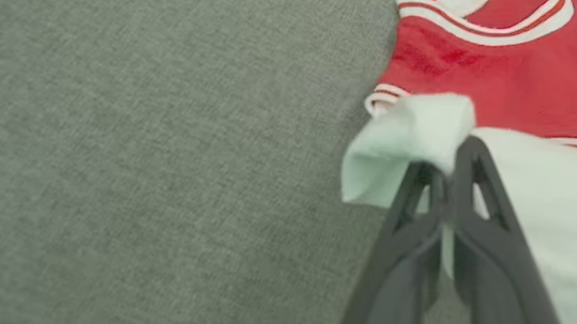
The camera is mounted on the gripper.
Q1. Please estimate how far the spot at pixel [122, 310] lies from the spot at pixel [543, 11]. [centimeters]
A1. 22.7 centimeters

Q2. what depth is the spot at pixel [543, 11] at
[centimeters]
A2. 24.4 centimeters

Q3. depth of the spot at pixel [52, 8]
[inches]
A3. 7.3 inches

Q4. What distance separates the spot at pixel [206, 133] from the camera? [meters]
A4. 0.178 meters

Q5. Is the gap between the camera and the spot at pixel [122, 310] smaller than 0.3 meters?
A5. Yes

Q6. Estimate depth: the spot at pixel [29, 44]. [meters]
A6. 0.178 meters

